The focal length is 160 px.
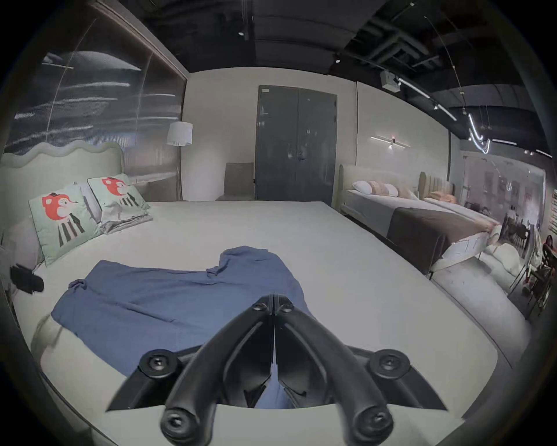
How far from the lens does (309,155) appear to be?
2.732 m

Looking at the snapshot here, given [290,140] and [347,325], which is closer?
[347,325]

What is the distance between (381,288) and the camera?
0.358 metres

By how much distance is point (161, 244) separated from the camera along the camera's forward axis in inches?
20.69

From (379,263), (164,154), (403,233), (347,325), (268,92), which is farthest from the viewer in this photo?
(268,92)

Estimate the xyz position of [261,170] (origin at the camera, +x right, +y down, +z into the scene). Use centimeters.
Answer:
(-29.9, -91.6, 274.7)

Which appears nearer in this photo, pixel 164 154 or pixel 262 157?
pixel 164 154

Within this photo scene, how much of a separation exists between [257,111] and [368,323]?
306.0 cm

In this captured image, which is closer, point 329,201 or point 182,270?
point 182,270

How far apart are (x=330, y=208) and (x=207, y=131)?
2513 millimetres

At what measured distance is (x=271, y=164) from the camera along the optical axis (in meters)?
2.731

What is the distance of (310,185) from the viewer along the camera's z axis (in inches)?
115.04

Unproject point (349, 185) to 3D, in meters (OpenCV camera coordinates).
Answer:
(1.260, -0.688, 2.701)

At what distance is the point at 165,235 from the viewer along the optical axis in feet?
1.966

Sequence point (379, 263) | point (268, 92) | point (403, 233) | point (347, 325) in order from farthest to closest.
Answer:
point (268, 92) > point (403, 233) > point (379, 263) > point (347, 325)

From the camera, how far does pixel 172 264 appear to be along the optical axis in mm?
421

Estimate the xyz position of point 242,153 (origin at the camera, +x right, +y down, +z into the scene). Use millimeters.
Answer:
(-611, -1199, 2607)

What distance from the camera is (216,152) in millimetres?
2539

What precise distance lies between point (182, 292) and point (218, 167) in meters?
2.700

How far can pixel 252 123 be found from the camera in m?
2.461

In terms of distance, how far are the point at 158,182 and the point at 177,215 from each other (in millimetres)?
1631

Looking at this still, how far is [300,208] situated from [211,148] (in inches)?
88.00

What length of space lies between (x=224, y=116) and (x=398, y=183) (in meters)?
3.578
